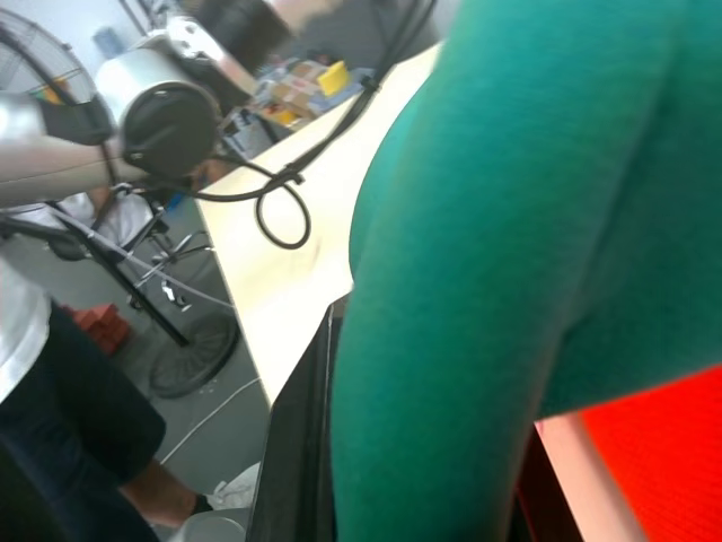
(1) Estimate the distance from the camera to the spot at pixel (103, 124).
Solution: 0.276 meters
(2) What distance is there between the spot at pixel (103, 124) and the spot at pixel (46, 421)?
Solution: 0.514 meters
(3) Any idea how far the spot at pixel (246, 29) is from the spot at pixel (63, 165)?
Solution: 0.144 meters
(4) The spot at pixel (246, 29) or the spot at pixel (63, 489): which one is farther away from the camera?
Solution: The spot at pixel (63, 489)
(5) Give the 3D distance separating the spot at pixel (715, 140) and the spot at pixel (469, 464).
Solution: 0.047 meters
